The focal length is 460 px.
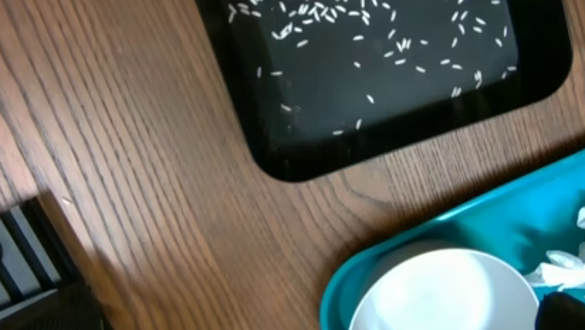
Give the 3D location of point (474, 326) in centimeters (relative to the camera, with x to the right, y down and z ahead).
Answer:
(12.5, 11.0, 31.3)

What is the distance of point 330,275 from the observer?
314mm

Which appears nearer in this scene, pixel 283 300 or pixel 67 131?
pixel 67 131

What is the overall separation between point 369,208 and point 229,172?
0.094 metres

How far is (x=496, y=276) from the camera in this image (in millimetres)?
293

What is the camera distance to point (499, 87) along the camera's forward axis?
0.927 ft

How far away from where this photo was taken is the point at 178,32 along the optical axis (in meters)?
0.275

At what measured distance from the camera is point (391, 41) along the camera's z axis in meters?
0.276

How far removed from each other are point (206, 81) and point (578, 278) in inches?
10.22

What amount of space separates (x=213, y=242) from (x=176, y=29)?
136 mm

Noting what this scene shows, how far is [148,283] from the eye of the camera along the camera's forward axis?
312 mm

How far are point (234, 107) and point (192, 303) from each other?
5.38 inches

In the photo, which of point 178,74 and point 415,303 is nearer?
point 178,74

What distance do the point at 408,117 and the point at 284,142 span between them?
0.260ft

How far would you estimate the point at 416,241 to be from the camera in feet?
0.993

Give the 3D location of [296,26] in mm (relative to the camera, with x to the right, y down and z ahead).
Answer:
(2, -83, 273)

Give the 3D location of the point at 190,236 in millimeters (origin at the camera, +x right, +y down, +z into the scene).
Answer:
(-65, 46, 305)

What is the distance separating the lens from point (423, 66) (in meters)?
0.280

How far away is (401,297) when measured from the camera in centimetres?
30.7

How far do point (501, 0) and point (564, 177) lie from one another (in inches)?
4.87
